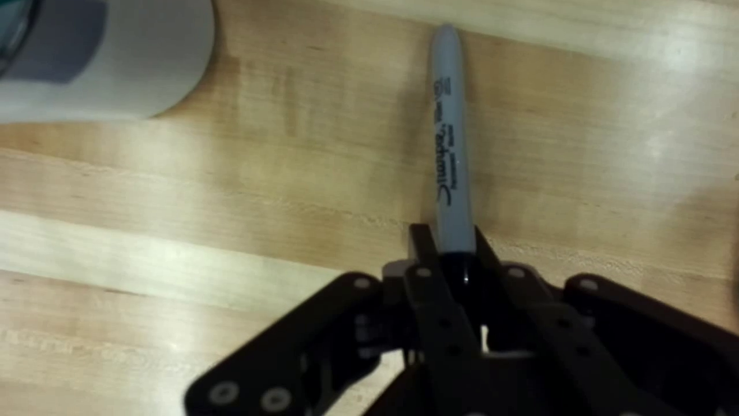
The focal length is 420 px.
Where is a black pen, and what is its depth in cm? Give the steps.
Pixel: (453, 151)
Opposite edges: (445, 25), (455, 253)
Size in the image = sqrt((455 - 445)^2 + (253 - 25)^2) = 228 px
True size: about 8.9 cm
Depth = focal length * true size / size in the image = 420 * 8.9 / 228 = 16.4 cm
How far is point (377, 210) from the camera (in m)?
0.183
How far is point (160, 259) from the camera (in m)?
0.187
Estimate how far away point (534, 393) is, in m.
0.084
